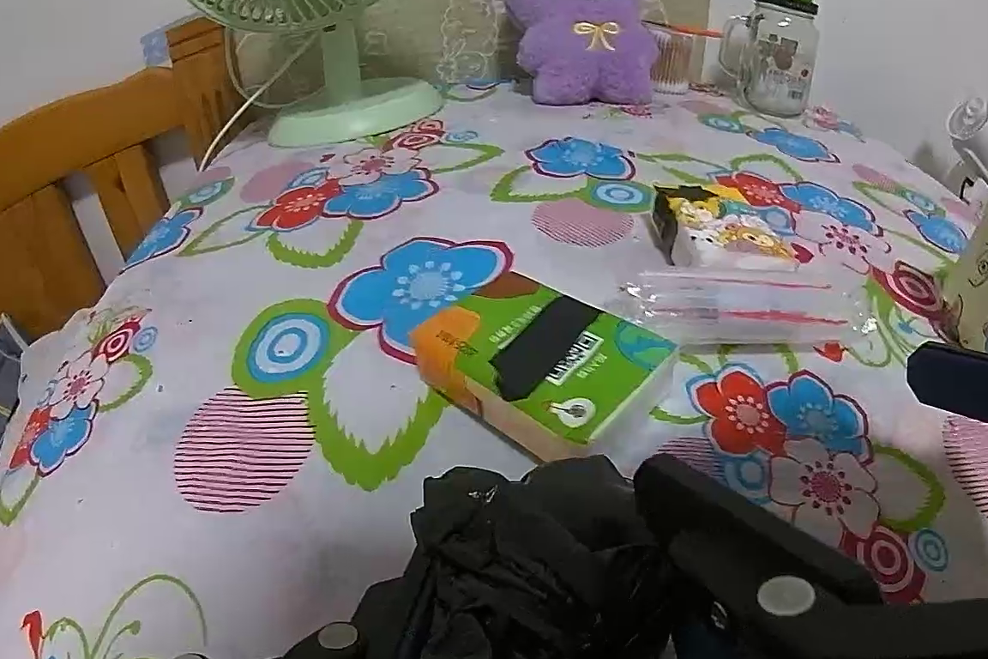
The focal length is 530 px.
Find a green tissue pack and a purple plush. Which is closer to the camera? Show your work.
Green tissue pack: at (541, 369), depth ≈ 15.6 cm
Purple plush: at (584, 26), depth ≈ 39.7 cm
Depths: 15.6 < 39.7
Closer to the camera: green tissue pack
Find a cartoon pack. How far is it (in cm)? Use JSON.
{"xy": [721, 227], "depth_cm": 22.3}
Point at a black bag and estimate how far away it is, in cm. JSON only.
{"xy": [503, 626], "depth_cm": 8.0}
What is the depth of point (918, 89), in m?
0.59
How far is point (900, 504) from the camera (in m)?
0.15
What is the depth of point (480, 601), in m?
0.08
